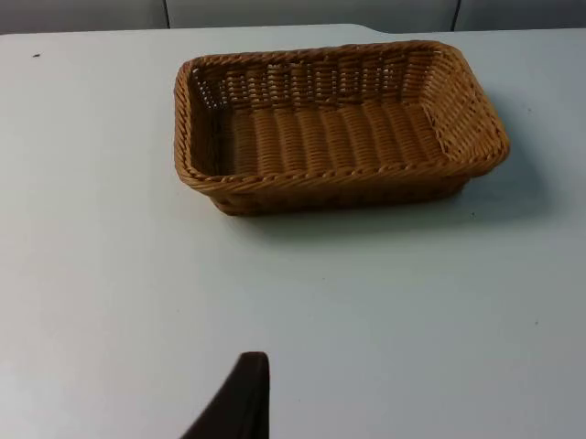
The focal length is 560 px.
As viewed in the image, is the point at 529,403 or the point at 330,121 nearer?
the point at 529,403

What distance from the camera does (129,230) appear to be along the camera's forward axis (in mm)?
516

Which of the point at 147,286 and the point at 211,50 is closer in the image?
the point at 147,286

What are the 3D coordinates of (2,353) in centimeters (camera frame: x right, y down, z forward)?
(-22.5, 9.5, 43.4)

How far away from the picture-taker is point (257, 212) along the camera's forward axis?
1.723 feet

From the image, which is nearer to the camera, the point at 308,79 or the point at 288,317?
the point at 288,317

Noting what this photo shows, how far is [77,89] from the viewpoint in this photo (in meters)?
0.656

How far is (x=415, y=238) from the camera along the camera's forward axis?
51.6cm

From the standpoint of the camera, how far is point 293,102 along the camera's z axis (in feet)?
2.039

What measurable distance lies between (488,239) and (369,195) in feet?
0.382

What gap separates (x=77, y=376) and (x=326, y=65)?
0.388 metres

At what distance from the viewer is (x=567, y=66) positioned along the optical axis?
705 mm

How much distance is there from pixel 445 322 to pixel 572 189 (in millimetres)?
217

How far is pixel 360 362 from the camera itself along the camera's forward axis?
434mm

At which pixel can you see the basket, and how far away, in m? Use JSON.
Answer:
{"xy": [334, 127], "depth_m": 0.604}

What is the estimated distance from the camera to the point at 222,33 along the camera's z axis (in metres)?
0.741

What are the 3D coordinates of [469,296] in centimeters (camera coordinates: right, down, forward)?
(14.6, 5.7, 47.5)

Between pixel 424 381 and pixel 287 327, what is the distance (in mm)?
113
